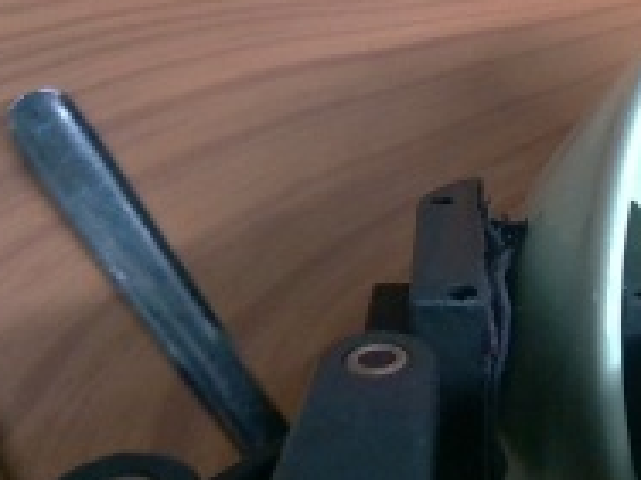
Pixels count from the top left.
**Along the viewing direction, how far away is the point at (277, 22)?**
Looks like 13.1 centimetres.

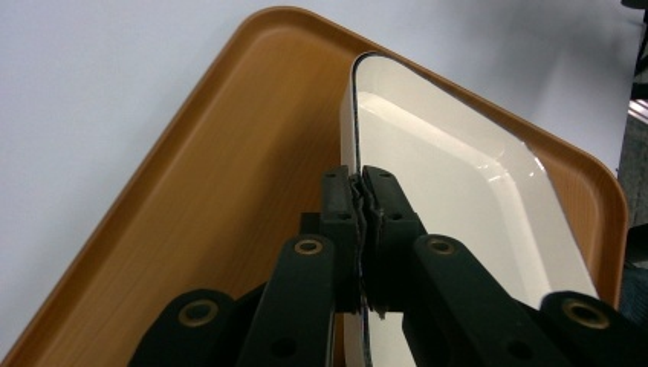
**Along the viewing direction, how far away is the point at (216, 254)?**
Looks like 16.6 centimetres.

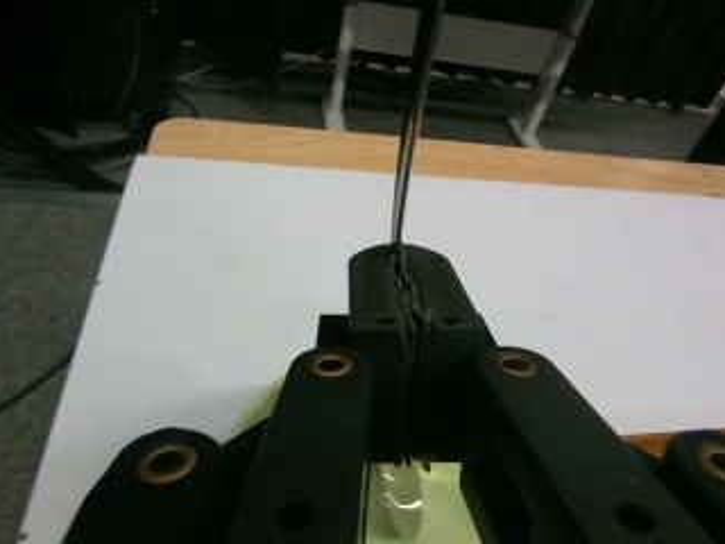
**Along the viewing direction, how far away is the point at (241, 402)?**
Looks like 22.1 centimetres.

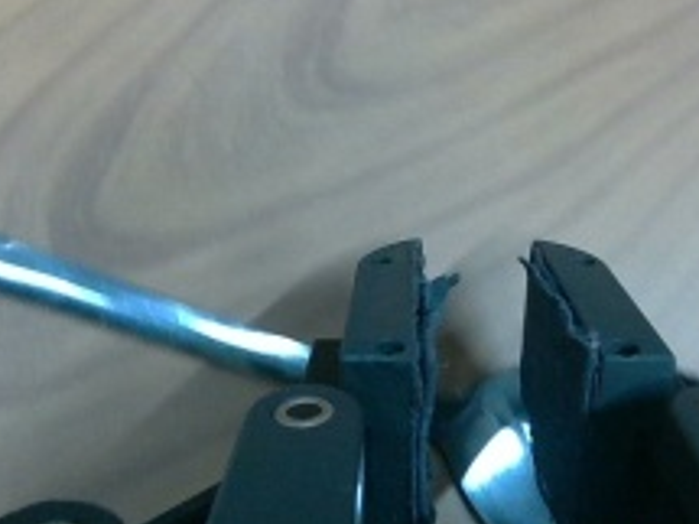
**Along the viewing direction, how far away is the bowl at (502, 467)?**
Looks like 9.1 centimetres.

